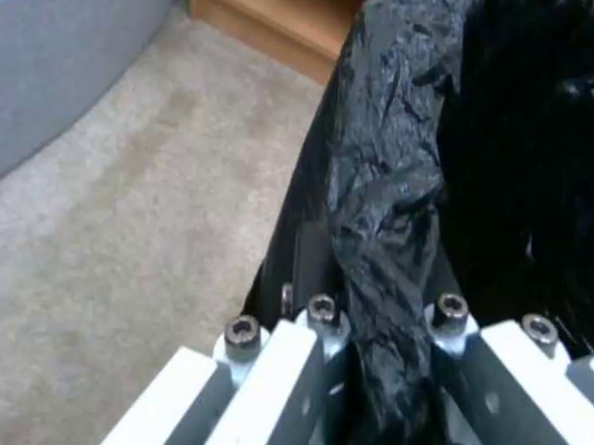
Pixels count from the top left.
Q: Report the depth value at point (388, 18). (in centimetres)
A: I'd say 12.1 centimetres.
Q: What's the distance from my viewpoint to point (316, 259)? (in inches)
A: Somewhere near 4.1 inches.
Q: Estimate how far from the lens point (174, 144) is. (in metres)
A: Somewhere near 0.645 metres.
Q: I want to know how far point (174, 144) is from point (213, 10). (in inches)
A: Straight line: 12.6 inches.
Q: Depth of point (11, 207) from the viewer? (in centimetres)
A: It's roughly 51.2 centimetres from the lens.
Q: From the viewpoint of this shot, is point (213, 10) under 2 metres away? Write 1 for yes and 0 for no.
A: 1
